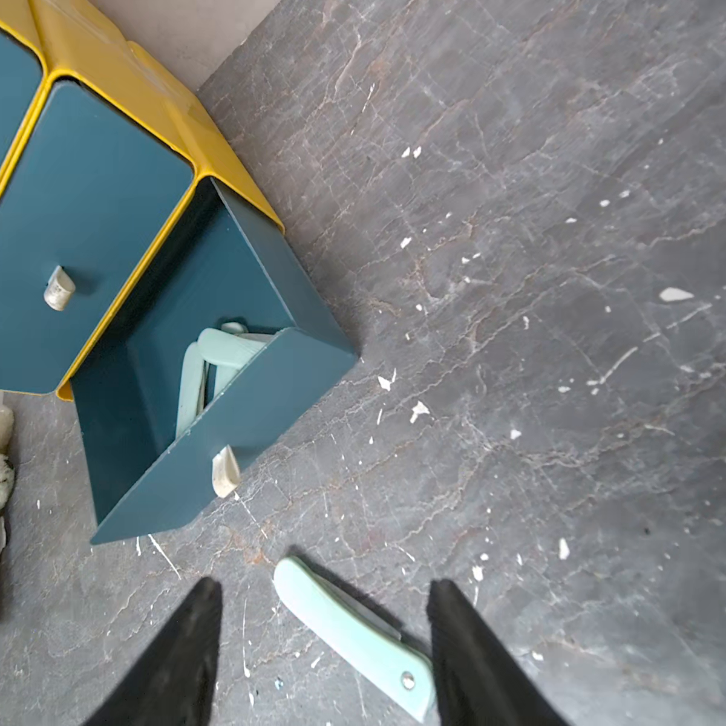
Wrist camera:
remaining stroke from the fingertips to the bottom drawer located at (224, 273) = 245 millimeters
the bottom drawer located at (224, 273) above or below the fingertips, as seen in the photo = Above
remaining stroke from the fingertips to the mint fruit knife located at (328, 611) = 74 millimeters
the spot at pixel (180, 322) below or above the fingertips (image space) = Above
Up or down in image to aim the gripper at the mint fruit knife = Down
